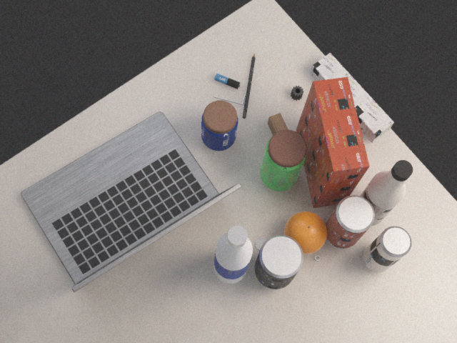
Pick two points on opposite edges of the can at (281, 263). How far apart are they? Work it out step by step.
Physical span: about 7.2 cm
Edges: (258, 254), (298, 270)
Span in pixels = sqrt((298 - 258)^2 + (270 - 254)^2) = 43 px
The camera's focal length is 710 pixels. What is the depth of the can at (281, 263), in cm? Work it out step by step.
Distance from the camera = focal length * physical span / span in pixels = 710 * 7.2 / 43 = 118.9 cm
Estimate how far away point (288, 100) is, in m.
1.400
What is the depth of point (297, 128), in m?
1.368
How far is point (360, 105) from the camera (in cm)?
136.3
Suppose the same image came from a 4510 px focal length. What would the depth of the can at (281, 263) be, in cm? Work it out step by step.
Distance from the camera = focal length * physical span / span in pixels = 4510 * 7.2 / 43 = 755.2 cm
